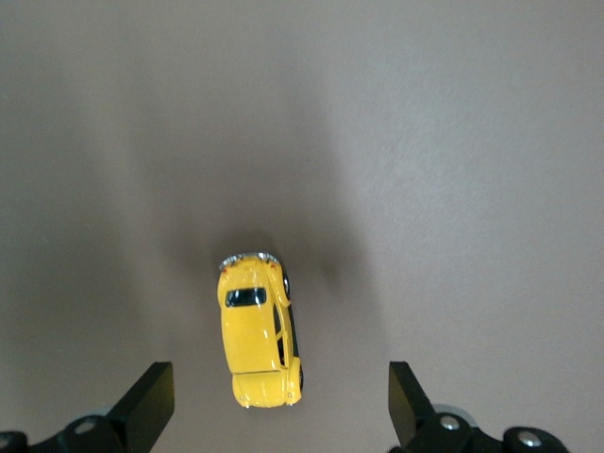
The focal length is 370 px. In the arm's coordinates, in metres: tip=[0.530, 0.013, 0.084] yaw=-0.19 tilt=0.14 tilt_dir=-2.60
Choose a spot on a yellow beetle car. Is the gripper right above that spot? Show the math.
Yellow beetle car: at (259, 330)
Where the gripper would land: (304, 295)
Error right in the picture ≈ -0.025 m
Error up in the picture ≈ -0.010 m
Picture right, in the arm's axes = (cos(yaw), sin(yaw)) = (cos(-0.19), sin(-0.19)) = (0.982, -0.189)
Picture up, in the arm's axes = (-sin(yaw), cos(yaw)) = (0.189, 0.982)
Move = error right × picture right + error up × picture up = -0.025 × (0.982, -0.189) + (-0.010) × (0.189, 0.982) = (-0.026, -0.005) m
Target = tip + move = (0.530, 0.013) + (-0.026, -0.005) = (0.504, 0.008) m
Distance to move = √((-0.026)² + (-0.005)²) = 0.026 m
Lined up (within 0.02 m)? 0.026 ≥ 0.02, so no
